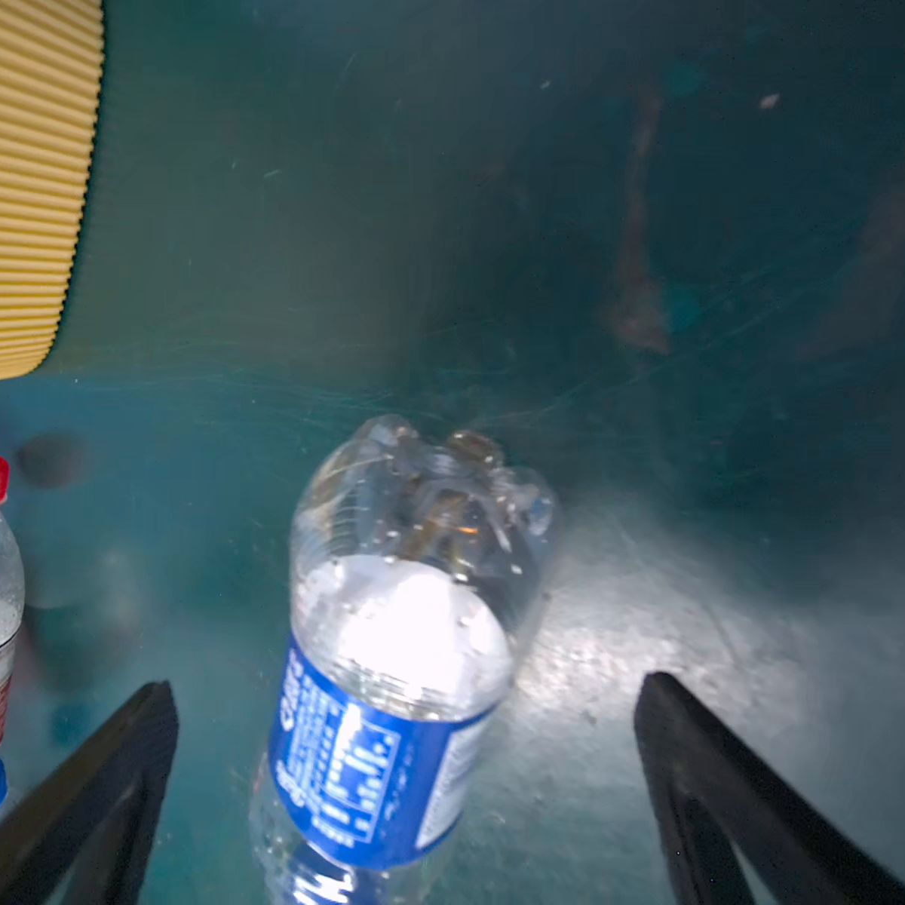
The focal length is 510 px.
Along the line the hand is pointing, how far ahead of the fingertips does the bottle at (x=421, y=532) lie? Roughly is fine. 0.02 meters
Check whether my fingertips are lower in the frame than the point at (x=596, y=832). no
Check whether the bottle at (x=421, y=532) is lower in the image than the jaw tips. no
